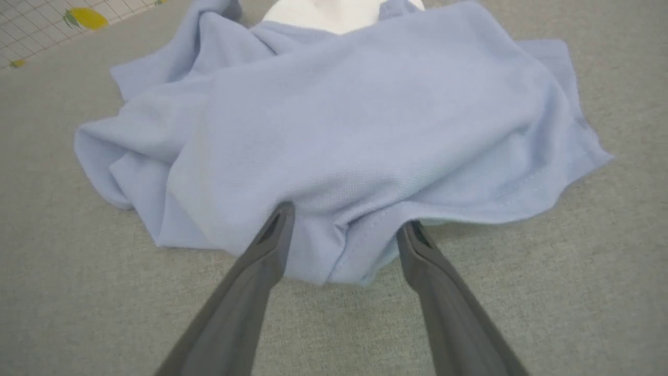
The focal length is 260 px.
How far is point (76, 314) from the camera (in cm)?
15.6
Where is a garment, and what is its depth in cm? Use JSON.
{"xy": [354, 136], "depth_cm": 12.0}
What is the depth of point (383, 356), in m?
0.12
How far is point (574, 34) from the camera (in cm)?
17.7
